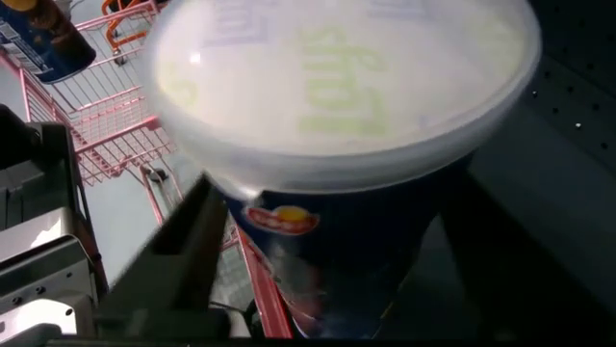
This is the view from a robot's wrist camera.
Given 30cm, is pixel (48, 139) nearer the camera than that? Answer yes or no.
no
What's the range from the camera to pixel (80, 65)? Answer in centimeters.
37.5
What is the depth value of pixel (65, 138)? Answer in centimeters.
55.2
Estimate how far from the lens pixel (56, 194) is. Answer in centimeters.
48.4
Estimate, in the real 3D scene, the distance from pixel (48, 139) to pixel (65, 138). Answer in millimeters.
24
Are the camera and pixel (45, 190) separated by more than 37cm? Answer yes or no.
yes
